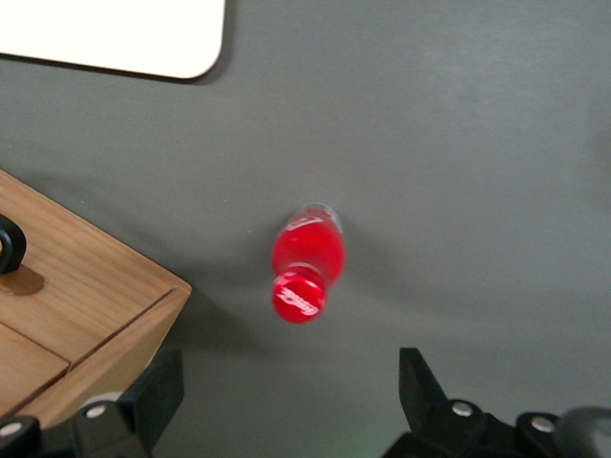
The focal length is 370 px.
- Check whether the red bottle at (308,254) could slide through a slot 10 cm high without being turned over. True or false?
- false
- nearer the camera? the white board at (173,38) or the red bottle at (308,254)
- The closer one is the red bottle.
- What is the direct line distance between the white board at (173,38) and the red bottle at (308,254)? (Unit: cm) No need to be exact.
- 25 cm
